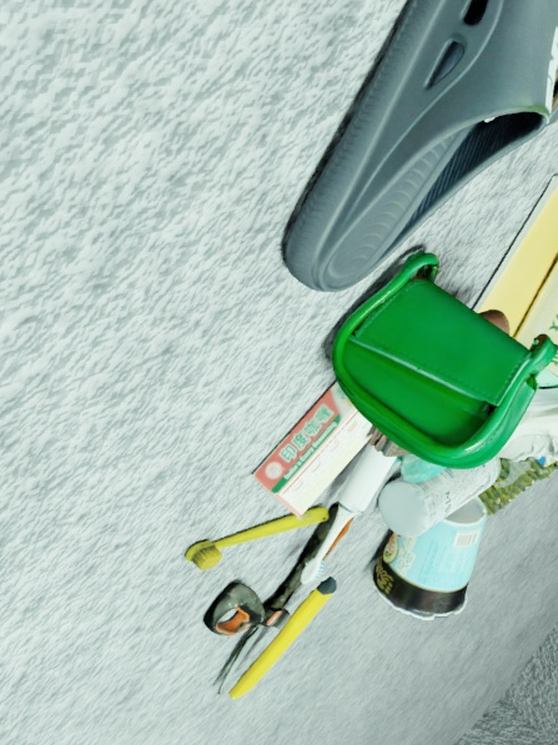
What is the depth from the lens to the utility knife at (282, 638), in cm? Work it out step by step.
Opposite edges: (333, 579), (232, 698)
True span across the line of sight ≈ 14.6 cm
Span in pixels = √((333 - 232)² + (698 - 579)²) = 156 px
Focal length ≈ 1150 px
Distance from the camera = focal length × true span / span in pixels = 1150 × 14.6 / 156 = 107.6 cm
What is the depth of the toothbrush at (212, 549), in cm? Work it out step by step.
Opposite edges: (189, 561), (322, 506)
True span across the line of sight ≈ 11.3 cm
Span in pixels = √((322 - 189)² + (561 - 506)²) = 144 px
Distance from the camera = focal length × true span / span in pixels = 1150 × 11.3 / 144 = 90.2 cm
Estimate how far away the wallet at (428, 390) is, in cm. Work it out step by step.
Opposite edges: (441, 290), (441, 466)
True span across the line of sight ≈ 13.6 cm
Span in pixels = 466 - 290 = 176 px
Distance from the camera = focal length × true span / span in pixels = 1150 × 13.6 / 176 = 88.9 cm
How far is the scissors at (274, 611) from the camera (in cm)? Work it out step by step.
Opposite edges: (353, 518), (218, 674)
True span across the line of sight ≈ 18.5 cm
Span in pixels = √((353 - 218)² + (674 - 518)²) = 206 px
Distance from the camera = focal length × true span / span in pixels = 1150 × 18.5 / 206 = 103.3 cm
